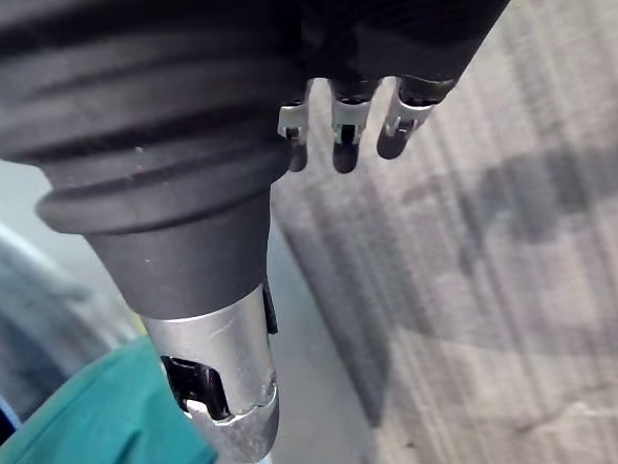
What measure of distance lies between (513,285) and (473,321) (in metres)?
0.060

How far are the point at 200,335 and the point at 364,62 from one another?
2.74 inches

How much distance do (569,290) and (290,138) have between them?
14.23 inches

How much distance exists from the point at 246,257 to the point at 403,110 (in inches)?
4.29

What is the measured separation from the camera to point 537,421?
388mm

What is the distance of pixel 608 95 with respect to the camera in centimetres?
30.5

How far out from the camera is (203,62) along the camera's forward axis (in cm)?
4.4

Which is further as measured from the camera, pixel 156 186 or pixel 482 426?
pixel 482 426

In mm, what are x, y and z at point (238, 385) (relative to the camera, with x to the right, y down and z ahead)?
(-16, 35, 71)

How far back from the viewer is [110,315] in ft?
0.609

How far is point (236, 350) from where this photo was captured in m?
0.066

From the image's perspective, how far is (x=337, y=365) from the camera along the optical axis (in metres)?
0.439

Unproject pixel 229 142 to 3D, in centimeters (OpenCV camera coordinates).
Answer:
(-1.3, -1.5, 5.1)

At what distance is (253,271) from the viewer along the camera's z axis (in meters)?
0.063

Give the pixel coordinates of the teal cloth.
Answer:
(91, 430)

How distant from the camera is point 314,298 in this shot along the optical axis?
42.6 cm

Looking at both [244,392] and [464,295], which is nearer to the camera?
[244,392]

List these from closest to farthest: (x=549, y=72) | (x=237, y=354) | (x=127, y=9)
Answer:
(x=127, y=9), (x=237, y=354), (x=549, y=72)
